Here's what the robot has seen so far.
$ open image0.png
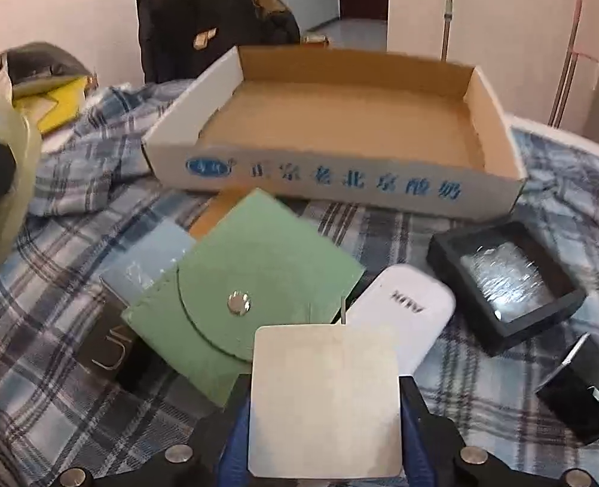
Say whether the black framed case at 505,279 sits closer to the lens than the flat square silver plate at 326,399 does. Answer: nope
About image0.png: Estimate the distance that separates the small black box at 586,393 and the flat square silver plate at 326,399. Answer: 10.9 cm
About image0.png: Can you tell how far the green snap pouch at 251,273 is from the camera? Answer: 16.0 cm
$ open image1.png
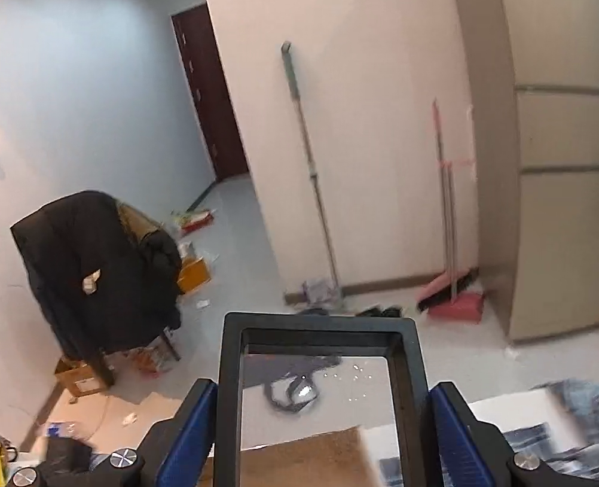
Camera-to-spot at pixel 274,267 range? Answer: 219.4 cm
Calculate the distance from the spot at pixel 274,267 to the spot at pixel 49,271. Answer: 131.5 cm
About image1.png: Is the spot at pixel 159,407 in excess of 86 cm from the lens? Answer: yep
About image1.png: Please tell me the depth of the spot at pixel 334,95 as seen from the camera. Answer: 134.9 cm
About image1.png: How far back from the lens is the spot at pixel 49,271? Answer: 113.9 cm
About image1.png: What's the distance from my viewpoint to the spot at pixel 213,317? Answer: 186.9 cm
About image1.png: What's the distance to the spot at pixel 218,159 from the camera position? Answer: 422.9 cm
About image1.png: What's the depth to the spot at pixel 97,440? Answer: 123.4 cm
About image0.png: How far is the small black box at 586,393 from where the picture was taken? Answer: 10.5 cm
